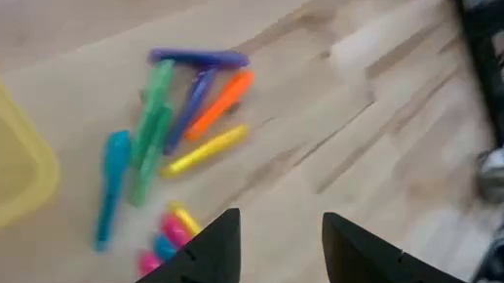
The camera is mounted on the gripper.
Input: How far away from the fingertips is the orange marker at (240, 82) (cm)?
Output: 20.4cm
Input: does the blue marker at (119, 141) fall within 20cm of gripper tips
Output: Yep
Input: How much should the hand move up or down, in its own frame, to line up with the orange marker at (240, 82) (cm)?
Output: Up: 3.2cm
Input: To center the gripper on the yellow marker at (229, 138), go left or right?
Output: Left
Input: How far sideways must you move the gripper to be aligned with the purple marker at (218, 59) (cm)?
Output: Left: 4.4cm
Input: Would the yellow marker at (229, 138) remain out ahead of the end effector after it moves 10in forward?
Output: Nope
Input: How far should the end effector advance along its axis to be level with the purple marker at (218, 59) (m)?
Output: 0.196m
